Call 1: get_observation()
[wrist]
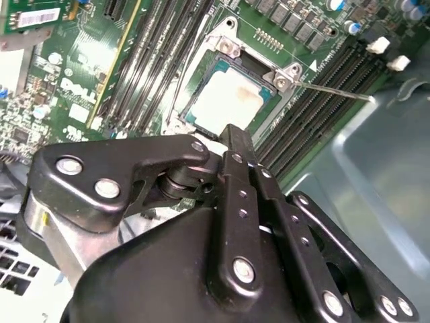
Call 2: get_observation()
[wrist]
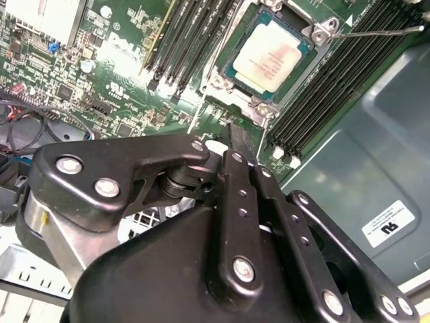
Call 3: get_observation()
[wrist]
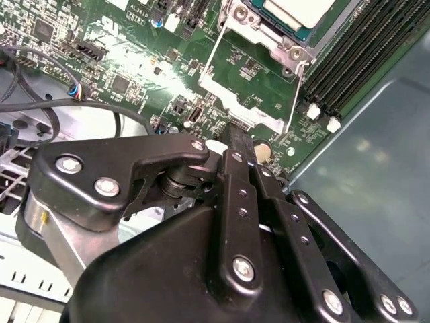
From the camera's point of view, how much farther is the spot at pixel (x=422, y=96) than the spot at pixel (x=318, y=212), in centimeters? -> around 4.7 centimetres
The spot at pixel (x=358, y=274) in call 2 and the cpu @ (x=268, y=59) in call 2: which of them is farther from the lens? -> the cpu @ (x=268, y=59) in call 2
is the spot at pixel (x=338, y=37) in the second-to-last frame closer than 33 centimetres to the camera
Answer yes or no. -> yes
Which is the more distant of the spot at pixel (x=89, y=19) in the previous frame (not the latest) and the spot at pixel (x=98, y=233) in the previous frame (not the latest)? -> the spot at pixel (x=89, y=19) in the previous frame (not the latest)
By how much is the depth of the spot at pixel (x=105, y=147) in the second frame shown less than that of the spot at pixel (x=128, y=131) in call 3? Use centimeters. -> 15.1 centimetres
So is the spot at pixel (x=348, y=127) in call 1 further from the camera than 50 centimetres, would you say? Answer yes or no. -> no
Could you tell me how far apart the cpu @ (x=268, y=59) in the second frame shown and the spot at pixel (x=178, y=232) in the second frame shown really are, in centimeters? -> around 17.3 centimetres
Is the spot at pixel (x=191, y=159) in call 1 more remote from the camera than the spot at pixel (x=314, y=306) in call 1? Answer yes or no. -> yes
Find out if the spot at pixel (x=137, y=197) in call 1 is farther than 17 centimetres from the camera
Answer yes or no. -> no
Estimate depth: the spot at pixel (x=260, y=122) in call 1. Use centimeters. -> around 21.1 centimetres
